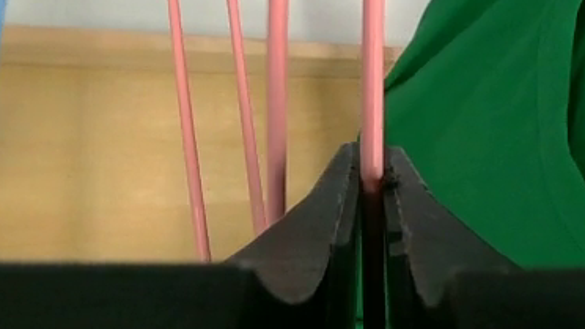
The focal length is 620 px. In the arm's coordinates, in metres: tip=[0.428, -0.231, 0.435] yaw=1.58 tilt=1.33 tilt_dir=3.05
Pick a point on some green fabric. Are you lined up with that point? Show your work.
Green fabric: at (513, 110)
Spot straight below the gripper: (171, 309)
Error right in the picture ≈ 0.149 m
Error up in the picture ≈ 0.097 m
Picture right, in the arm's axes = (cos(yaw), sin(yaw)) = (cos(1.58), sin(1.58)) = (-0.009, 1.000)
Picture up, in the arm's axes = (-sin(yaw), cos(yaw)) = (-1.000, -0.009)
Move = error right × picture right + error up × picture up = 0.149 × (-0.009, 1.000) + 0.097 × (-1.000, -0.009) = (-0.098, 0.148) m
New position = tip + move = (0.428, -0.231) + (-0.098, 0.148) = (0.330, -0.083) m
Length of the move = √((-0.098)² + 0.148²) = 0.178 m
Lined up (within 0.02 m)? 0.178 ≥ 0.02, so no
